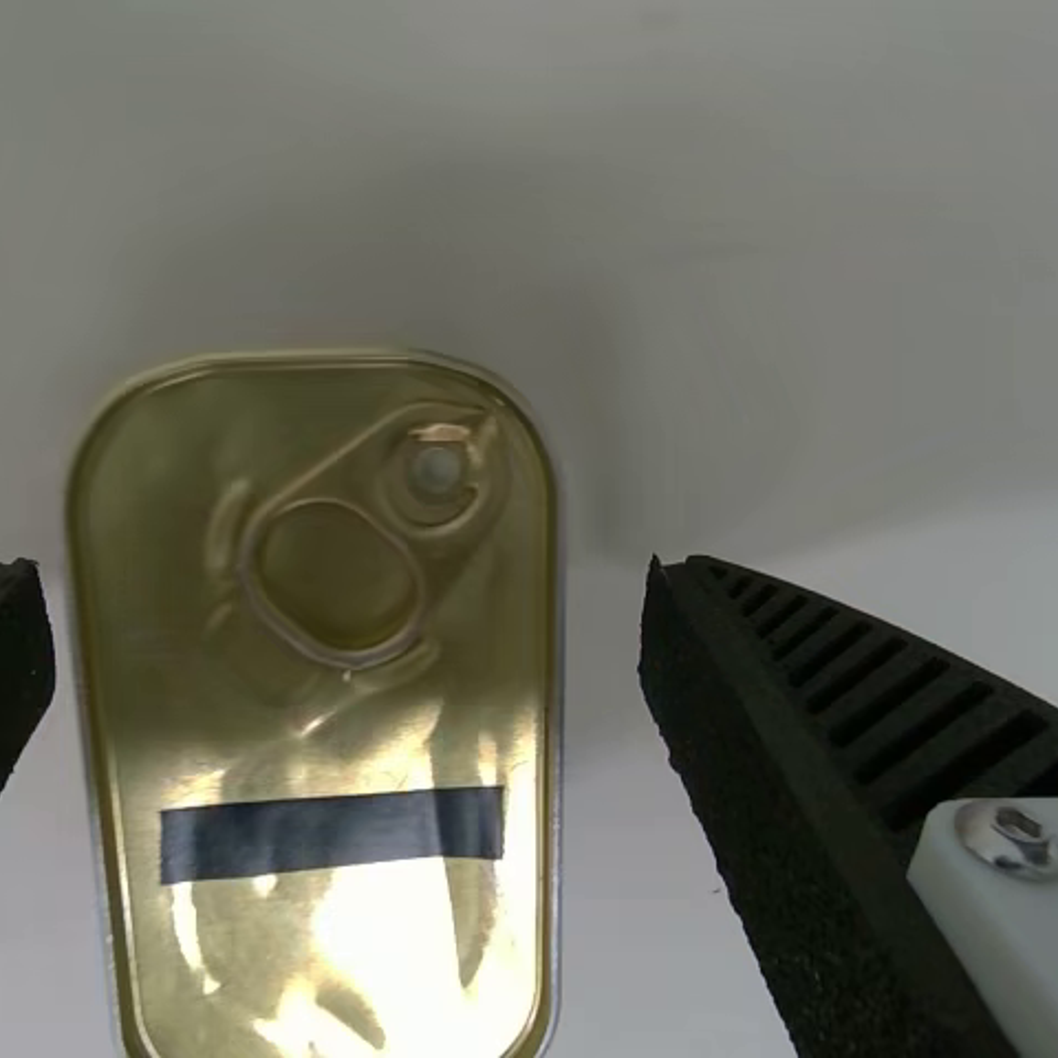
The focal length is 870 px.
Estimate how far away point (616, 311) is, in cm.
14.3
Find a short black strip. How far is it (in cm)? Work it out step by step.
Position in the image: (247, 838)
Endpoints: (328, 798), (334, 866)
Size in the image = sqrt((334 - 328)^2 + (866 - 798)^2) = 68 px
Physical size ≈ 1.0 cm
Distance from the camera = focal length * physical size / size in the image = 870 * 1.0 / 68 = 12.8 cm
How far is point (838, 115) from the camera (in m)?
0.139
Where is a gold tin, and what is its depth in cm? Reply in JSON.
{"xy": [316, 538], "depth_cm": 12.4}
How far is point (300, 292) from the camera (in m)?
0.139
